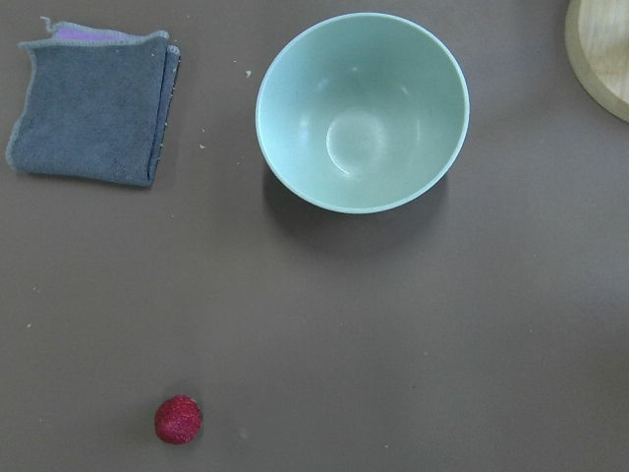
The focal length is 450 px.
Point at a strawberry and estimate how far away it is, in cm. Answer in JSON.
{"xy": [178, 420], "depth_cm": 30.1}
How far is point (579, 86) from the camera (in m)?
0.328
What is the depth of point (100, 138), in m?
0.361
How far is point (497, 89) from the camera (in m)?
0.335
